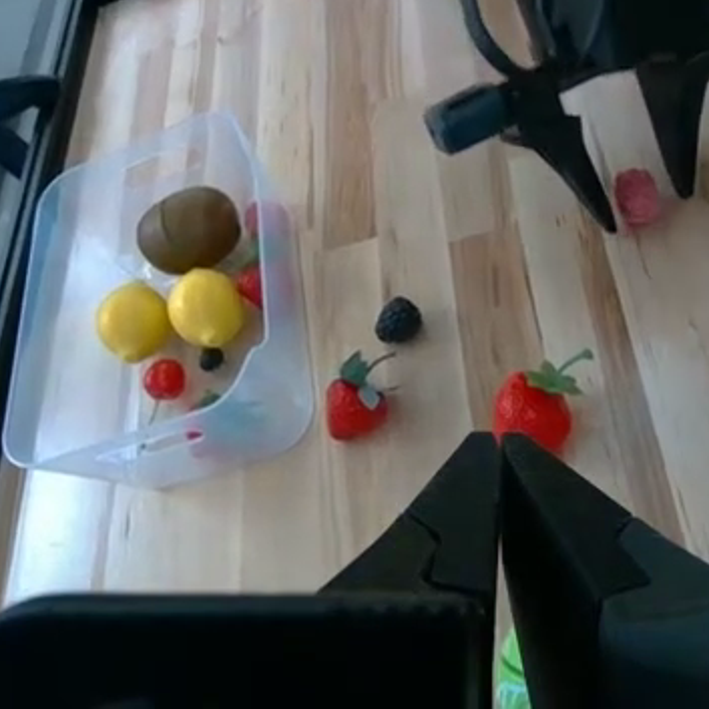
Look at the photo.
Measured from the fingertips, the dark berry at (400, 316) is 0.248 m away.
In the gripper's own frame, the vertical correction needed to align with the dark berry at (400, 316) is 0.045 m down.
